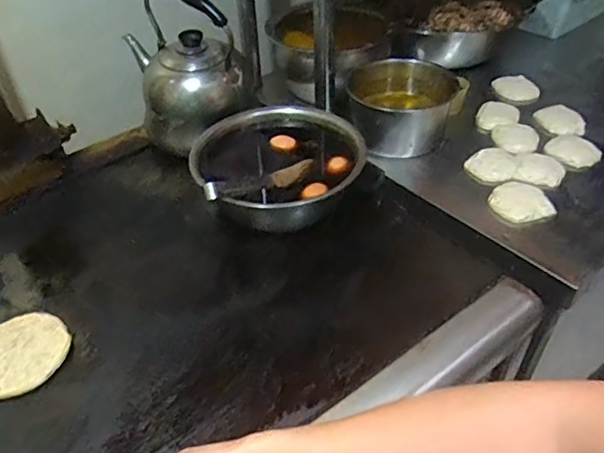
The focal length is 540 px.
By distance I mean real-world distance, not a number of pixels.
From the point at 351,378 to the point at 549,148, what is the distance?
0.605 m

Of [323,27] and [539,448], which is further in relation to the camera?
[323,27]

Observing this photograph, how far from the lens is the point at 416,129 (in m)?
0.962

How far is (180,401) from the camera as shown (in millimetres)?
633

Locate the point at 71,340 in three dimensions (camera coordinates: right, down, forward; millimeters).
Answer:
(-303, 149, 691)

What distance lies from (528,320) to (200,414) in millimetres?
434

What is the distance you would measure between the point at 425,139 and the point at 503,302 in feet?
1.155

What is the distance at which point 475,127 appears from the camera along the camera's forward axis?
1044 mm

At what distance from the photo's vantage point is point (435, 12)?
1146mm

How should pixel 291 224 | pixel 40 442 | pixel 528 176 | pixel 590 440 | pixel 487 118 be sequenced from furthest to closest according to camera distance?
1. pixel 487 118
2. pixel 528 176
3. pixel 291 224
4. pixel 40 442
5. pixel 590 440

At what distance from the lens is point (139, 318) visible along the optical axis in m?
0.741

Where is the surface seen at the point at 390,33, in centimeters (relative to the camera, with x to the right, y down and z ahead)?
(18.8, -41.2, 117.1)

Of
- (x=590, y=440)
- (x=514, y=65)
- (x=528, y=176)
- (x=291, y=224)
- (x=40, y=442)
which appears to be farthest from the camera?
(x=514, y=65)

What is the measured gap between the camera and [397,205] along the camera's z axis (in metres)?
0.869

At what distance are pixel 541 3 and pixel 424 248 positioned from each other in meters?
0.722

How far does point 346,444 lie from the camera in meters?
0.381

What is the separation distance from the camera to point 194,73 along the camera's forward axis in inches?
37.76

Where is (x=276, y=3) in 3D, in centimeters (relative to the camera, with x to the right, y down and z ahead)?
(-5.6, -47.4, 114.8)

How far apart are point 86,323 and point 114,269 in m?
0.105

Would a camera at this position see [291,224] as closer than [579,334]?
Yes

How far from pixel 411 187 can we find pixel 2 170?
0.713 m

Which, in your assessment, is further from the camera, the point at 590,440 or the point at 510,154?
the point at 510,154

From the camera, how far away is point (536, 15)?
124.5 centimetres
